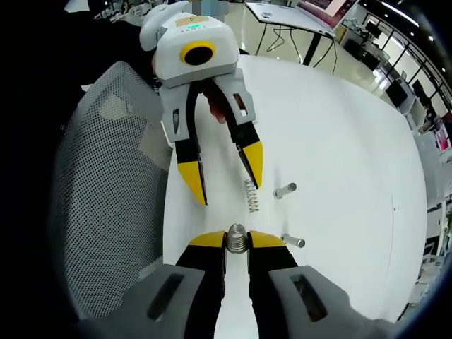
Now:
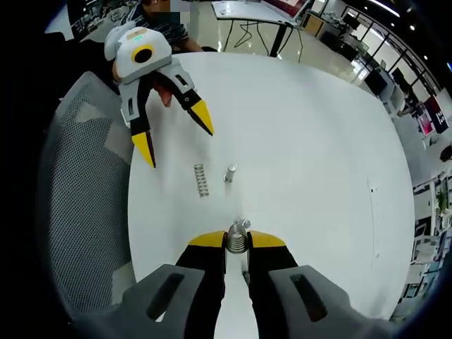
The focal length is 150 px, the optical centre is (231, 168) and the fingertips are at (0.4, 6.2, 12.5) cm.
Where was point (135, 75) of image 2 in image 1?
[183, 78]
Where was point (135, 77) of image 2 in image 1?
[184, 81]
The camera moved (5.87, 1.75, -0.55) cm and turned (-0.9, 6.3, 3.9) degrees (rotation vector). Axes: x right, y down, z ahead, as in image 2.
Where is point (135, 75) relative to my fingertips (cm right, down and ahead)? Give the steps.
In image 1: (183, 78)
Lens distortion: too large to triangulate
Depth by eye ~ 13.6 cm
Right of the camera ~ -12.4 cm
Down from the camera ~ -12.0 cm
From the fingertips = (right, down, depth) - fingertips = (-12.4, -12.0, 13.6) - (0.4, 6.2, 12.5) = (-12.8, -18.2, 1.1) cm
Would closing now pinch that exact spot? no
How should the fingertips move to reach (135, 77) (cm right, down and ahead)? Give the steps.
In image 1: (184, 81)
Lens distortion: too large to triangulate
Depth by eye ~ 14.1 cm
Right of the camera ~ -12.6 cm
Down from the camera ~ -12.0 cm
From the fingertips = (right, down, depth) - fingertips = (-12.6, -12.0, 14.1) - (0.4, 6.2, 12.5) = (-13.0, -18.2, 1.6) cm
Would closing now pinch that exact spot? no
